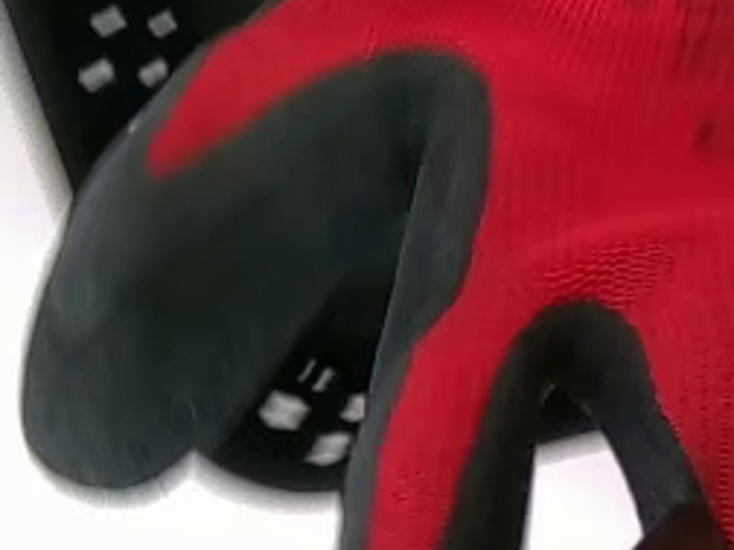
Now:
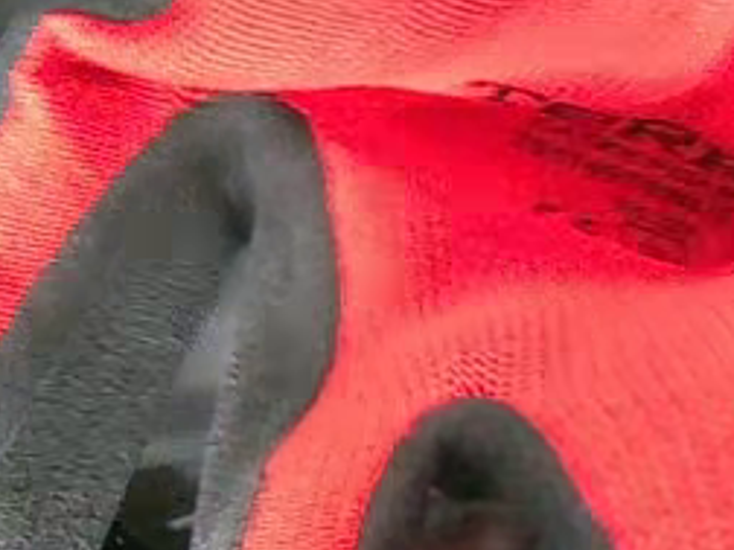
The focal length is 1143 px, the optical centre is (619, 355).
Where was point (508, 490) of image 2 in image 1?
moved
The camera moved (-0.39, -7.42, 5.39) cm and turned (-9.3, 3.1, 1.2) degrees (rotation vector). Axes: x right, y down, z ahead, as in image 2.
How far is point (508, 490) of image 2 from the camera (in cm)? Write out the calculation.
In image 1: it moved, so can't triangulate
Depth ≈ 9.5 cm
